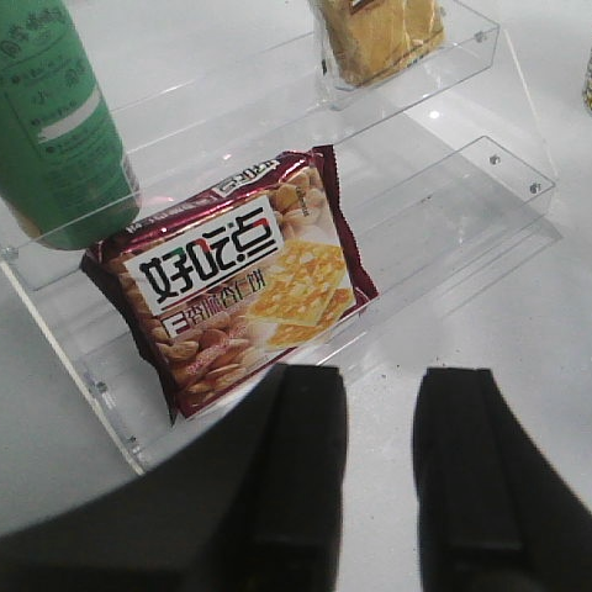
[request] If the robot must leave behind whichever item appears nearer the bottom of the photo, which of the green bottle at pixel column 58, row 165 or the brown-red biscuit packet at pixel column 250, row 264 does it take?
[reply] the green bottle
[request] Poking the brown-red biscuit packet at pixel column 250, row 264 so it drifts away from the green bottle at pixel column 58, row 165: left or right side, as the camera sees it?
[reply] left
[request] From the camera's view, is it untrue that the brown-red biscuit packet at pixel column 250, row 264 is not to the left of the green bottle at pixel column 58, row 165?
[reply] no
